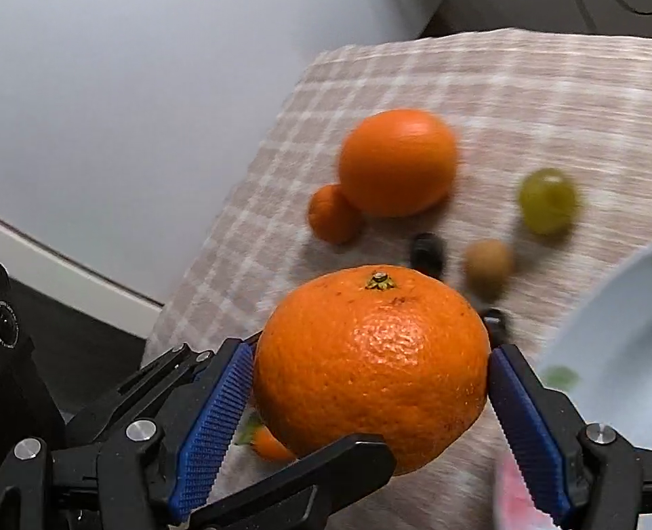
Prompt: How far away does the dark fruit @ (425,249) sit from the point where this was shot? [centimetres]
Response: 21.8

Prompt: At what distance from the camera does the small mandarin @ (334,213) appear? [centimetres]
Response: 26.9

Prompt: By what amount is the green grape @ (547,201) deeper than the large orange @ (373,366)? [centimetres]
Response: 7.3

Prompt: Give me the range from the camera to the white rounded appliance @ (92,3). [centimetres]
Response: 30.0

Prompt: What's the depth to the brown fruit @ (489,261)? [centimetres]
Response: 19.0

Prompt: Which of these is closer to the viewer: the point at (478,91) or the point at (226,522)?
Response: point at (226,522)

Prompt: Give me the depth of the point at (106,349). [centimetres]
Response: 41.1

